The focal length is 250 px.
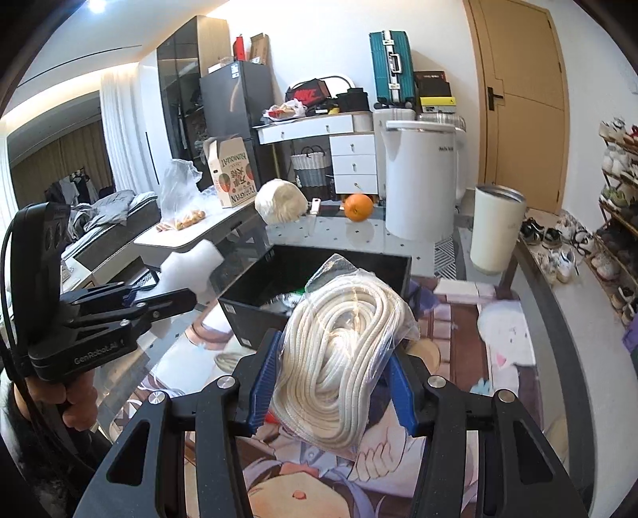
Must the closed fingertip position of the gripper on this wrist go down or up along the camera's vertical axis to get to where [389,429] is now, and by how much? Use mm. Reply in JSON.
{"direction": "down", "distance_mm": 96}

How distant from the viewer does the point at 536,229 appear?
3.757 feet

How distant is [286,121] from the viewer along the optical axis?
1.67 meters

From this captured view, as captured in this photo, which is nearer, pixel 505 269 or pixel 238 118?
pixel 505 269

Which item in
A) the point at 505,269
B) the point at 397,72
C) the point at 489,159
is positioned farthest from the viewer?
the point at 489,159

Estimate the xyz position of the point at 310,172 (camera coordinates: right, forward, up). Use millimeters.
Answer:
(-167, 1928, 872)

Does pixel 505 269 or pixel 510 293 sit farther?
pixel 505 269

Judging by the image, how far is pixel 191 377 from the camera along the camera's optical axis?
0.23 m

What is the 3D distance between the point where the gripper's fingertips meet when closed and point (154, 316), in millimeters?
133

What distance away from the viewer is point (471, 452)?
5.55 inches

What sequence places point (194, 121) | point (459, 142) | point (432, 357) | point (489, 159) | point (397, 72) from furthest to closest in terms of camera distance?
point (194, 121), point (489, 159), point (397, 72), point (459, 142), point (432, 357)

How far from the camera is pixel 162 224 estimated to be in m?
1.00

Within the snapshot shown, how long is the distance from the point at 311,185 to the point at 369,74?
115.8cm

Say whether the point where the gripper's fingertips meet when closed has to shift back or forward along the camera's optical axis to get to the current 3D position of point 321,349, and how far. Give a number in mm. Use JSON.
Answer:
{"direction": "back", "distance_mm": 23}

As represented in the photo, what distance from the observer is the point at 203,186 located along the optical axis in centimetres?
117.6

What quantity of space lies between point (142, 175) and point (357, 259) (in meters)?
3.74

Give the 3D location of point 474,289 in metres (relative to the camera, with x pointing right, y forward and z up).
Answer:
(0.208, 0.311, -0.019)

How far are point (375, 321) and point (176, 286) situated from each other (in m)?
0.16

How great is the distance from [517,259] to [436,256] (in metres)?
0.17

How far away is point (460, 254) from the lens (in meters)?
0.39

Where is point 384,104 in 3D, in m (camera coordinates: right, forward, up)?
(0.384, 1.393, 1.211)

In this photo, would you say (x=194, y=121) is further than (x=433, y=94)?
Yes

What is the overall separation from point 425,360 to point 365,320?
0.540 ft

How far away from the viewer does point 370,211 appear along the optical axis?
514 mm

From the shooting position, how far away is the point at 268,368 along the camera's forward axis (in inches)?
3.64

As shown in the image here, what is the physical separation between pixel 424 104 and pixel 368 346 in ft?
6.09

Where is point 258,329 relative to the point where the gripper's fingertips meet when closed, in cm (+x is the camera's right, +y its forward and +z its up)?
(-7.3, 10.2, -1.7)
